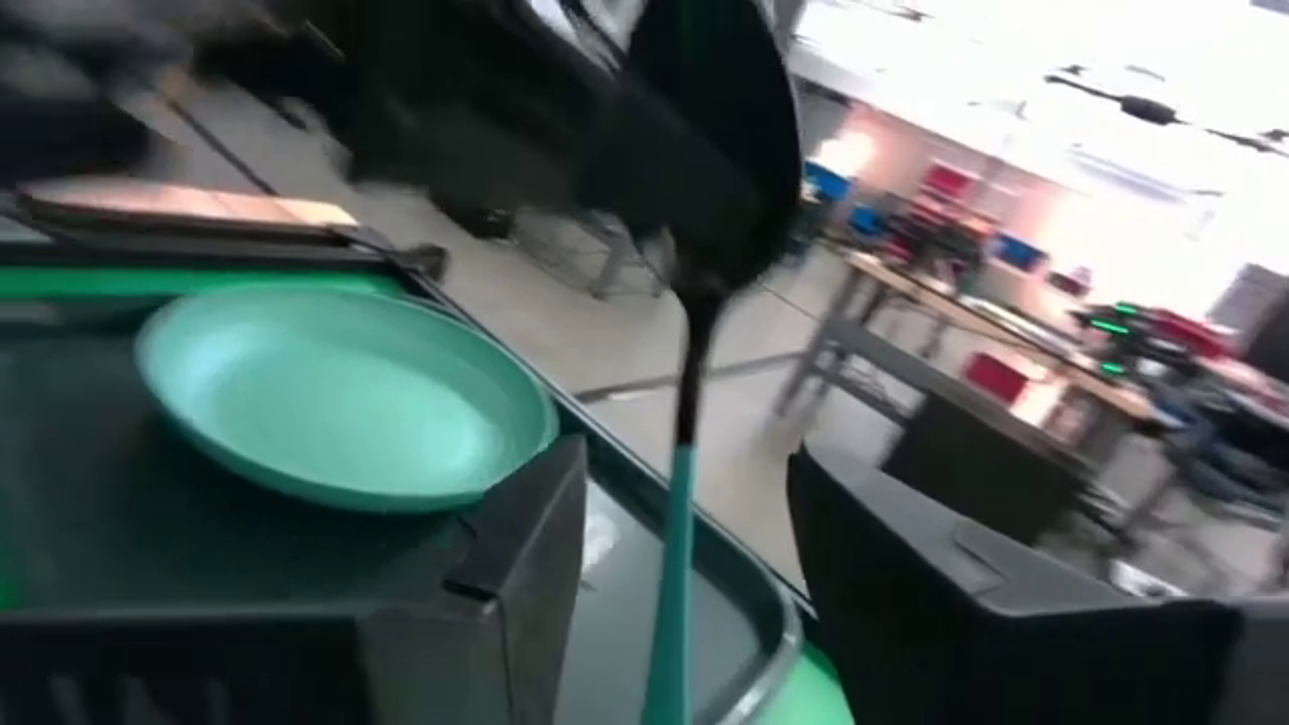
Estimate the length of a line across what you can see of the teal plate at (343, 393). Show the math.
Real size ≈ 24.1 cm
Edge pixels: (148, 384), (555, 418)
Size in pixels = √((555 - 148)² + (418 - 384)²) = 408 px
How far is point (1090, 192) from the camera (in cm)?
379.4
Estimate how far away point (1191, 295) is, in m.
3.55
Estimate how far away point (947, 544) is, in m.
0.07
